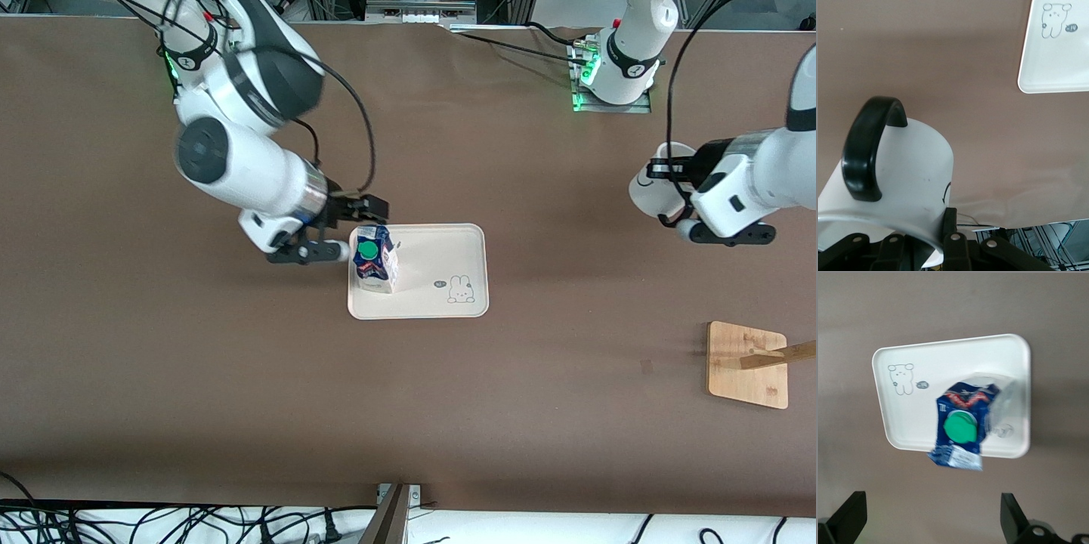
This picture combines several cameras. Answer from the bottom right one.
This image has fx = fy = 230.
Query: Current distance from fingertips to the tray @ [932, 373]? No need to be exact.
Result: about 12 inches
